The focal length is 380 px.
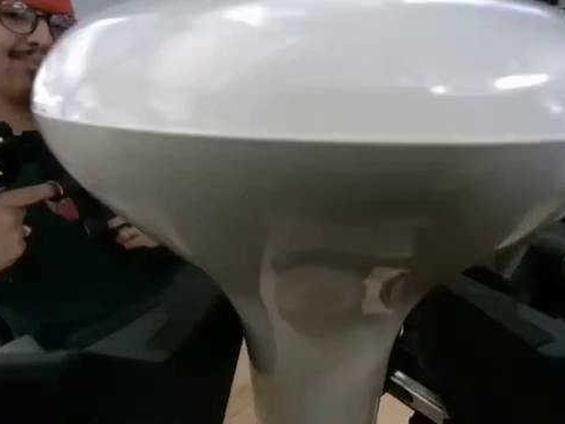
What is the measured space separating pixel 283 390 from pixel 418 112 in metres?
0.06

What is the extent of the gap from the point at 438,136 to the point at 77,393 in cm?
4.7

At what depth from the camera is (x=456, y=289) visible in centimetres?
8.0

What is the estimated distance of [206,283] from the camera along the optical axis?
0.286 feet

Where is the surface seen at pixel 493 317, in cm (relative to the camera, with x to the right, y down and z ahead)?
(3.8, 1.9, 6.6)

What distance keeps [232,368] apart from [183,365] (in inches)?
1.20

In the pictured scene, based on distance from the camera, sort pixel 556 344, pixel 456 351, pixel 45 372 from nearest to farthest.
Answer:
1. pixel 45 372
2. pixel 556 344
3. pixel 456 351

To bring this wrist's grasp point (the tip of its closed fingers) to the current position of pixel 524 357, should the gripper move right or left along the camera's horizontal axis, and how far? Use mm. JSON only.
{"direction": "right", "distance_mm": 21}

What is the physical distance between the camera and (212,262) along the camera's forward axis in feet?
0.21

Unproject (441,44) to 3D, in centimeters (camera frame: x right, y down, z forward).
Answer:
(1.9, -2.0, 4.5)

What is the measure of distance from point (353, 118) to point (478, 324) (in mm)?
50

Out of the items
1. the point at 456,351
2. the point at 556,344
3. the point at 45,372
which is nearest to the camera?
the point at 45,372

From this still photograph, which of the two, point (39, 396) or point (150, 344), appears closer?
point (39, 396)

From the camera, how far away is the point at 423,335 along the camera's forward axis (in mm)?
94

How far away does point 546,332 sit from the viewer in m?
0.06

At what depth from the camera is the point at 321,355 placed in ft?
0.24

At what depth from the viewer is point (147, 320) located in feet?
0.23

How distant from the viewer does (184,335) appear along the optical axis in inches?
2.54

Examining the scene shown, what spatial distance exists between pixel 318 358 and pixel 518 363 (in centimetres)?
3.5

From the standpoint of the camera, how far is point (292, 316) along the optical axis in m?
0.07

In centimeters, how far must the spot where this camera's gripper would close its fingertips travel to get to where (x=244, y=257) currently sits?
5.4

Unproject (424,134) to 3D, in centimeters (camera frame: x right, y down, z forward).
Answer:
(1.7, -0.9, 4.4)

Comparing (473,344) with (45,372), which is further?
(473,344)

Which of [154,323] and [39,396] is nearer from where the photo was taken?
[39,396]

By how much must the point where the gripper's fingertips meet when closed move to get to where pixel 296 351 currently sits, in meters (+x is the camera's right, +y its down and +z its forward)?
(-0.014, 0.009, -0.034)

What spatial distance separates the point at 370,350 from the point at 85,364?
0.174 feet
